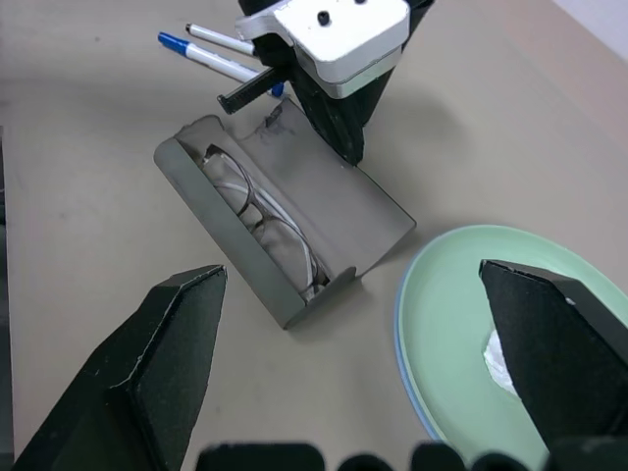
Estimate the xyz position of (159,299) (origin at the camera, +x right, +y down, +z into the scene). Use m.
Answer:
(-0.029, 0.012, 0.075)

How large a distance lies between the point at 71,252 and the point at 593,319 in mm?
261

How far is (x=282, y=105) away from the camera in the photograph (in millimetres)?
300

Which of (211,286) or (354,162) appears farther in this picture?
(354,162)

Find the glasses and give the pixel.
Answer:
(261, 211)

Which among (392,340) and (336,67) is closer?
(336,67)

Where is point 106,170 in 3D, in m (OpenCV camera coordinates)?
(-0.144, -0.047, 0.270)

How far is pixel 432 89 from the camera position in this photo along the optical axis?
0.393 meters

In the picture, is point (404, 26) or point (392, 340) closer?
point (404, 26)

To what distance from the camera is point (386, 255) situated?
26.8 centimetres

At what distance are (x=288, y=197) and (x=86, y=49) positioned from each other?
226mm

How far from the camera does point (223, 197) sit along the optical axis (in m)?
0.260

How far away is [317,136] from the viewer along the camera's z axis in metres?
0.293

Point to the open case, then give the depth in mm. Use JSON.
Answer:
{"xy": [294, 230], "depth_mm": 255}

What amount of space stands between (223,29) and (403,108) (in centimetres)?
18.7

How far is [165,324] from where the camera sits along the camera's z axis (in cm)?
6.9

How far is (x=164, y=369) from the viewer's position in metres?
0.067

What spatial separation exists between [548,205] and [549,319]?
318 millimetres

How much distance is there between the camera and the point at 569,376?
0.070 meters
